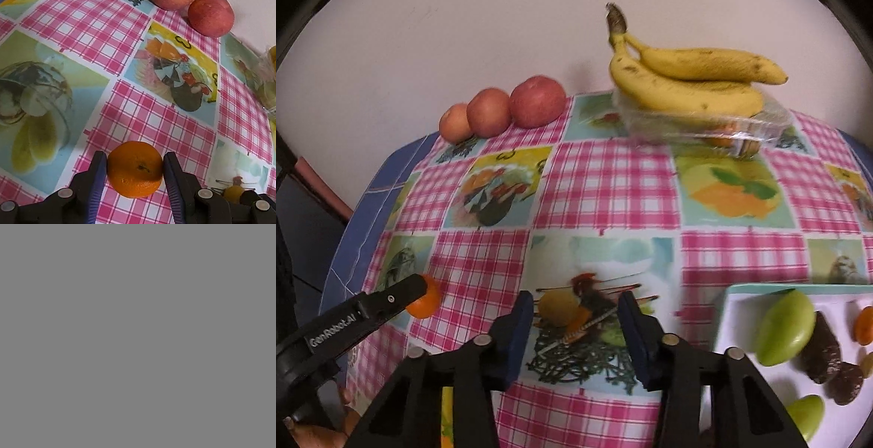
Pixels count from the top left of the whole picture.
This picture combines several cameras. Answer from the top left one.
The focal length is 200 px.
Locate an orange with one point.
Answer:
[134,173]

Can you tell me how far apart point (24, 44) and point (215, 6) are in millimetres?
264

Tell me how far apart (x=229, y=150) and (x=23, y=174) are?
0.684 ft

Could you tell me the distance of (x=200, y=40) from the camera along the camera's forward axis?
28.4 centimetres

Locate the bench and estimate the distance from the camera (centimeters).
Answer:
(78, 30), 18.5 centimeters

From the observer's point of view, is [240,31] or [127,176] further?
[240,31]

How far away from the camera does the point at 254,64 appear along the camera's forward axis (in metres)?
0.341

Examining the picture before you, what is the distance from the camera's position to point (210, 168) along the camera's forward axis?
190 millimetres

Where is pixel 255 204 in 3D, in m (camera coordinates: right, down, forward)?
(0.049, 0.039, 0.065)

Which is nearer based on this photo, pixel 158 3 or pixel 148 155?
pixel 148 155

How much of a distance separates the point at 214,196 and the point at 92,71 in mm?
147

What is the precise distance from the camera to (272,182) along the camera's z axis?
8.83 inches

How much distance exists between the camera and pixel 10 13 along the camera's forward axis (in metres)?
0.160

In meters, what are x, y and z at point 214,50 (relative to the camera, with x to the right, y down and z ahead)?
(0.126, -0.101, 0.291)

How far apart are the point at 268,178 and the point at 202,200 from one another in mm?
230

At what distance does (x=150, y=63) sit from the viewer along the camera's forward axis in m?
0.206

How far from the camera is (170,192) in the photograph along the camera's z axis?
0.096 m

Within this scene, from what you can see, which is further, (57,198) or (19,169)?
(19,169)

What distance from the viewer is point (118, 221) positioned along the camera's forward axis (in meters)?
0.135
